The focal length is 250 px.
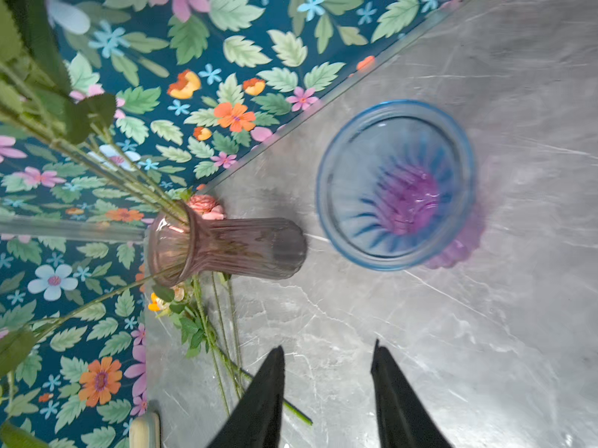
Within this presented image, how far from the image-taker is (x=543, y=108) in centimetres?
26.7

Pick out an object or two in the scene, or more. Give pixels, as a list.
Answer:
- blue-purple vase (395, 182)

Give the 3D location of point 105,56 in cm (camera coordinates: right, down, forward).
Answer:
(-25.3, -20.7, 35.1)

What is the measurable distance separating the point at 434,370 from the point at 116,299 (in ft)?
2.833

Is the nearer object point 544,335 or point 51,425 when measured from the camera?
point 544,335

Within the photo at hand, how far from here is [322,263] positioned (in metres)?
0.431

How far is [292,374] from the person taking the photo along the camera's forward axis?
441 mm

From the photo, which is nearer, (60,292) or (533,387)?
(533,387)

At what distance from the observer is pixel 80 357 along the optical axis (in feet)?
2.349

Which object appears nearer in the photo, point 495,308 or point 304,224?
point 495,308

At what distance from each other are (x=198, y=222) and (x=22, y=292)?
668mm

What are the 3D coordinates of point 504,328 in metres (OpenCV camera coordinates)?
(0.235, 0.112, 0.269)

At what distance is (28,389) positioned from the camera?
2.108 feet

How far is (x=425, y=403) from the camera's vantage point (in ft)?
1.016

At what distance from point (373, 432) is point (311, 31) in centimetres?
54.1

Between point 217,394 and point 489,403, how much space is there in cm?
50.0

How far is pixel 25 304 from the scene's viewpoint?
26.14 inches

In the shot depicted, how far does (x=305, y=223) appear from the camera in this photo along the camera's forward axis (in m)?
0.463
